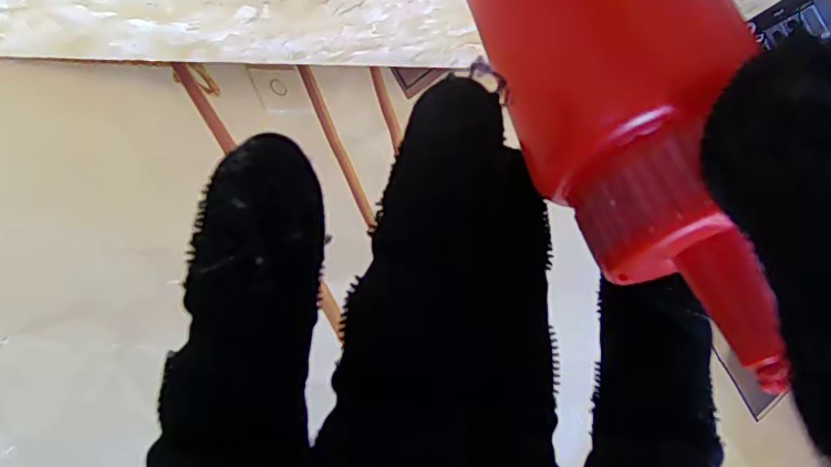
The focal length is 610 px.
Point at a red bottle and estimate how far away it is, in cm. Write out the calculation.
Location: (616, 38)
Edge pixels: (514, 125), (751, 35)
Size in the image = √((751 - 514)² + (125 - 35)²) = 254 px
Actual size ≈ 4.4 cm
Distance from the camera = focal length · actual size / size in the image = 610 · 4.4 / 254 = 10.6 cm
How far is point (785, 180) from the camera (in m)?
0.066
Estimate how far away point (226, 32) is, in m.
0.380
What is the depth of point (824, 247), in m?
0.061
